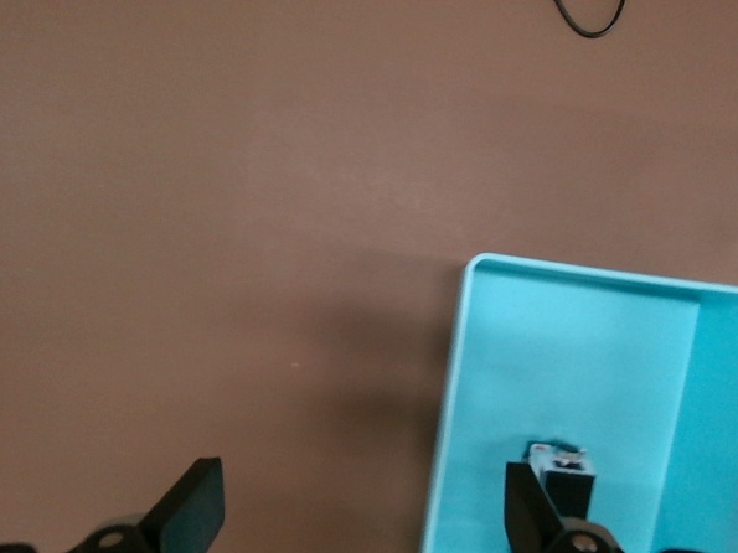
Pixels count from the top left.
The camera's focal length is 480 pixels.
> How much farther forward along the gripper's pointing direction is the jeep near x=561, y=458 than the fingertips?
245 millimeters
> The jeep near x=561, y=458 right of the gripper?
yes
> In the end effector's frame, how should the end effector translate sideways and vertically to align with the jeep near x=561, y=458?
right by 155 millimeters and down by 109 millimeters
